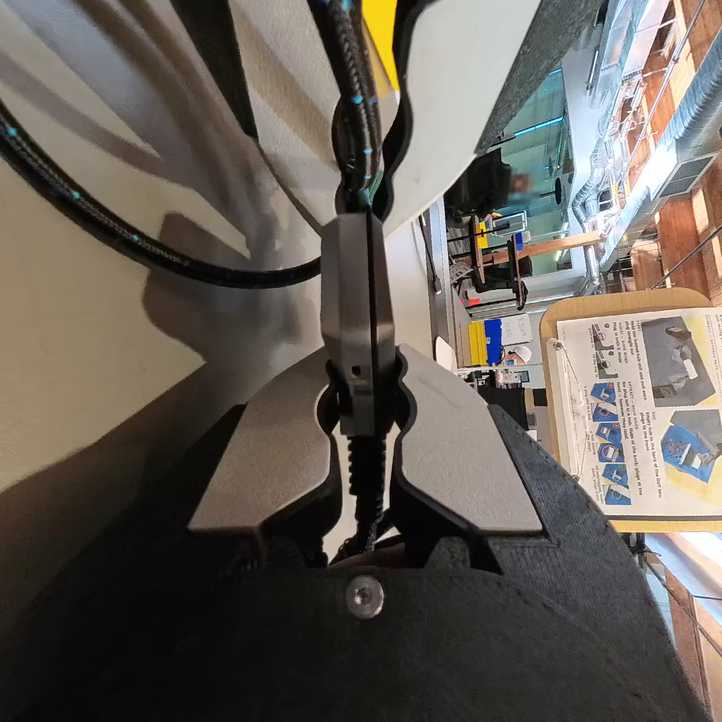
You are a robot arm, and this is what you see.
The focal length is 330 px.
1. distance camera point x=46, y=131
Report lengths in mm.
approx. 85 mm
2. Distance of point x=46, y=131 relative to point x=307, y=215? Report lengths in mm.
approx. 69 mm
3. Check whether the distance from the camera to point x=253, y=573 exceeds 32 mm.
yes
